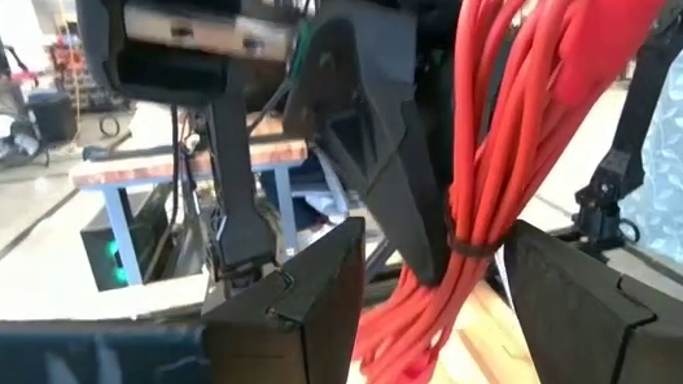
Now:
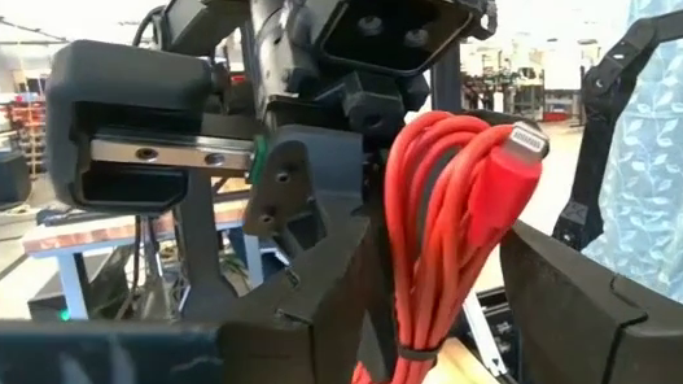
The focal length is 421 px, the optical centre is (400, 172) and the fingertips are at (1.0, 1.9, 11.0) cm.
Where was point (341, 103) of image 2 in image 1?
out of view
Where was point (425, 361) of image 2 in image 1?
[481, 260]
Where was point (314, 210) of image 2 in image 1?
[359, 106]
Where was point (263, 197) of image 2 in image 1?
[305, 90]
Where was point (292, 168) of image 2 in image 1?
[337, 55]
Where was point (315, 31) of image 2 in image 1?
out of view
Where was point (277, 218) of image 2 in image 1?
[320, 115]
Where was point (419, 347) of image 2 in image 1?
[477, 241]
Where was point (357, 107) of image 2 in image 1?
out of view
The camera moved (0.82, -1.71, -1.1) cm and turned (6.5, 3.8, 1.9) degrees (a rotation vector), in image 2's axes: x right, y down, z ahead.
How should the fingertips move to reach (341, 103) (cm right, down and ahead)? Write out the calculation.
In image 1: out of view, so can't triangulate
Depth ≈ 16.2 cm
Right of the camera = (x - centre x) × depth / focal length = (341 - 400) × 16.2 / 421 = -2.3 cm
Down from the camera = (y - centre y) × depth / focal length = (103 - 172) × 16.2 / 421 = -2.7 cm
From the fingertips = (right, down, depth) - fingertips = (-2.3, -2.7, 16.2) - (1.0, 1.9, 11.0) = (-3.3, -4.6, 5.2) cm
Between the fingers? no
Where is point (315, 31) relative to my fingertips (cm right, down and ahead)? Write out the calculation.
In image 1: out of view, so can't triangulate
Depth ≈ 15.1 cm
Right of the camera = (x - centre x) × depth / focal length = (315 - 400) × 15.1 / 421 = -3.0 cm
Down from the camera = (y - centre y) × depth / focal length = (31 - 172) × 15.1 / 421 = -5.1 cm
From the fingertips = (right, down, depth) - fingertips = (-3.0, -5.1, 15.1) - (1.0, 1.9, 11.0) = (-4.0, -7.0, 4.1) cm
Between the fingers? no
